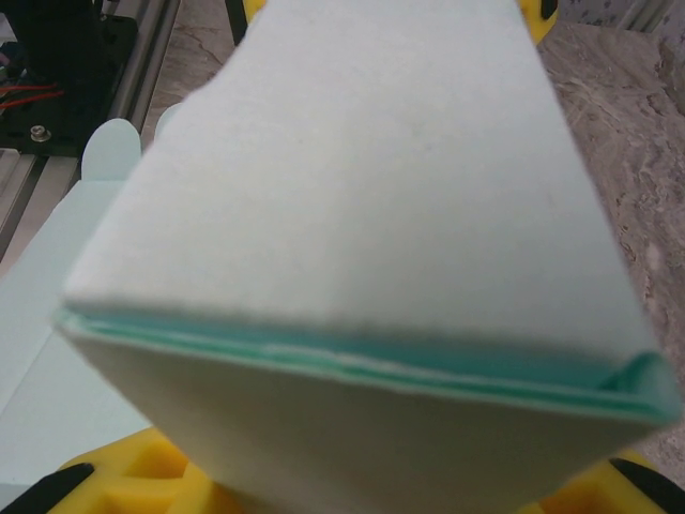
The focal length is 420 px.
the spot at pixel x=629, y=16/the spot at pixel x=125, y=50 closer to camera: The spot at pixel x=125, y=50.
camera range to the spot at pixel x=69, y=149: 321 mm.
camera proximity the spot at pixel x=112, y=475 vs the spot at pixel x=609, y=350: The spot at pixel x=609, y=350.
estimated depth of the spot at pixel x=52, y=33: 318 mm.
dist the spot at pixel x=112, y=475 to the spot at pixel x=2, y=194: 329 mm.
